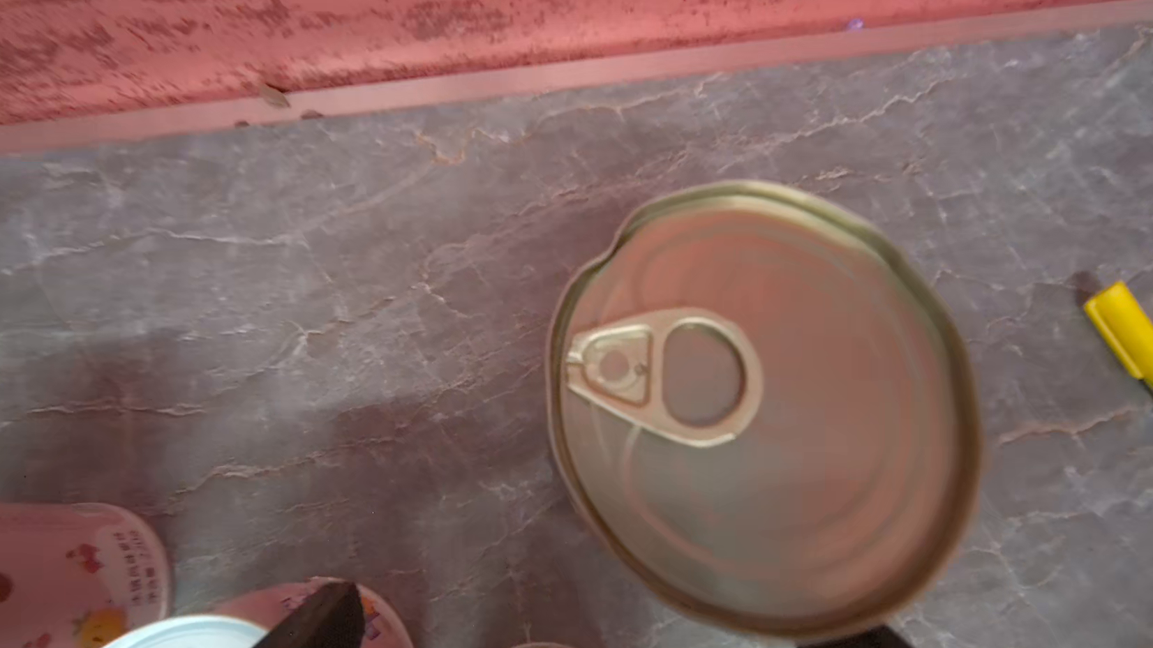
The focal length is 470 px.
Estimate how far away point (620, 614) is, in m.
0.17
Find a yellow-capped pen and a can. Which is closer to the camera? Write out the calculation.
Yellow-capped pen: pixel (1103, 312), depth ≈ 19.5 cm
Can: pixel (763, 413), depth ≈ 7.9 cm
Compare the depths: 7.9 < 19.5
Answer: can
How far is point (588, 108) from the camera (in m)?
0.23
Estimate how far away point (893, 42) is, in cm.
24.9
